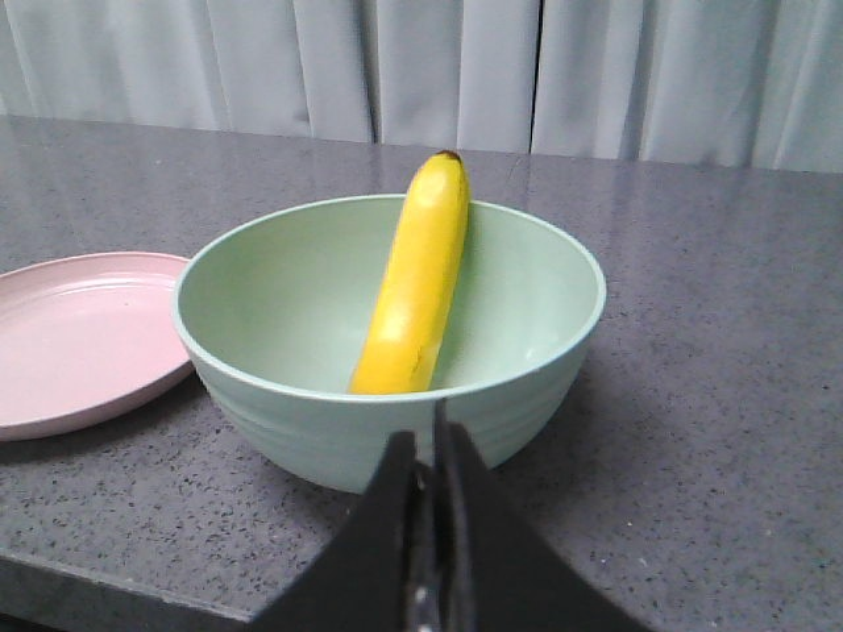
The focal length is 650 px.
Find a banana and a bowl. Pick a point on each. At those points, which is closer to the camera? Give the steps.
Banana: at (399, 354), depth ≈ 32.2 cm
Bowl: at (273, 303), depth ≈ 37.0 cm
Comparison: 32.2 < 37.0
Closer to the camera: banana
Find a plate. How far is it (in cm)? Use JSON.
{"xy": [92, 348], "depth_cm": 42.5}
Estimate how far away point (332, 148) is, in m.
0.824
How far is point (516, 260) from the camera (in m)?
0.374
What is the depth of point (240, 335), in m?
0.345
